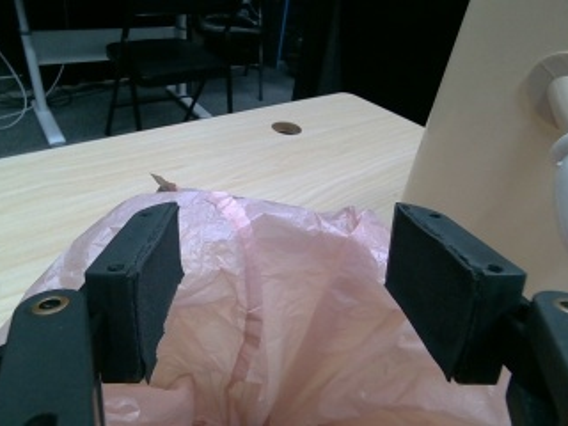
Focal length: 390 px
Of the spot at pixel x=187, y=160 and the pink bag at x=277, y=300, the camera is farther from the spot at pixel x=187, y=160.
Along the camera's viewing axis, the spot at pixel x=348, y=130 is 67 centimetres out.
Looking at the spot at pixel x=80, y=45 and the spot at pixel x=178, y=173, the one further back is the spot at pixel x=80, y=45.
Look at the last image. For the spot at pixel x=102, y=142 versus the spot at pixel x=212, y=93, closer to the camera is the spot at pixel x=102, y=142.
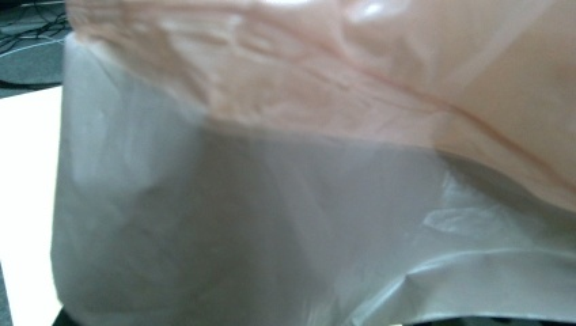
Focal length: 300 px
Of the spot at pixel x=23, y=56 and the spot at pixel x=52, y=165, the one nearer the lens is the spot at pixel x=52, y=165.
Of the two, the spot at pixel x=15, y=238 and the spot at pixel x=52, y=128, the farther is the spot at pixel x=52, y=128.
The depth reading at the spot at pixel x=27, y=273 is 24 centimetres.
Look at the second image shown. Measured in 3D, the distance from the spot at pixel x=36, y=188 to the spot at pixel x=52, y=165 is 3 centimetres.
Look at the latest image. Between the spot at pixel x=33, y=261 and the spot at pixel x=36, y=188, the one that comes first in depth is the spot at pixel x=33, y=261.
